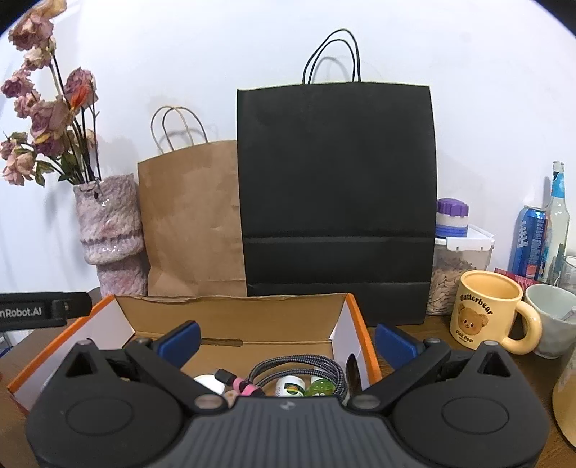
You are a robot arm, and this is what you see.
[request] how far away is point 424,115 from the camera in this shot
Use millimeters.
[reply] 270
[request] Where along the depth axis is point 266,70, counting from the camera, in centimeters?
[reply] 37.5
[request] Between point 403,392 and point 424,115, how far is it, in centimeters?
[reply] 33.4
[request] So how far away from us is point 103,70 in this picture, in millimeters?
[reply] 388
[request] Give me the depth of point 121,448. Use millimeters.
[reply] 34
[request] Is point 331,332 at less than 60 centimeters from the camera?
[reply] yes
